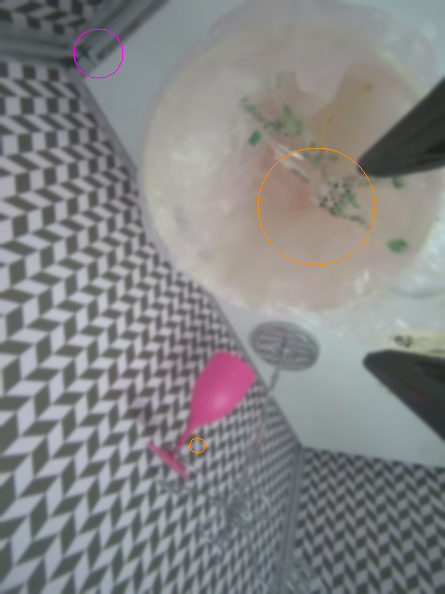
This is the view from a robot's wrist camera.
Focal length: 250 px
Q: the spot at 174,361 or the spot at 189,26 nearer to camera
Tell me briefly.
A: I'd say the spot at 189,26.
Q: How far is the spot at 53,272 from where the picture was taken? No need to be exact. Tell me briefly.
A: The camera is 342 mm from the spot at 53,272.
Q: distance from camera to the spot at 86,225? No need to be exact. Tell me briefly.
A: The depth is 384 mm.
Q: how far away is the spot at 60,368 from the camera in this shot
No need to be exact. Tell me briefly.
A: Estimated at 339 mm.
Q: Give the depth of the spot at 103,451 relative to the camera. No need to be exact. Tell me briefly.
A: I'd say 374 mm.
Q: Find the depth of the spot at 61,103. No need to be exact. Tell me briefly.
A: It's about 371 mm away.
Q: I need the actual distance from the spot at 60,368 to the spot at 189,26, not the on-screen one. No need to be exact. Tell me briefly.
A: It's about 484 mm.
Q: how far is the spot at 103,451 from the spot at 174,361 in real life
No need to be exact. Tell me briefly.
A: approx 170 mm
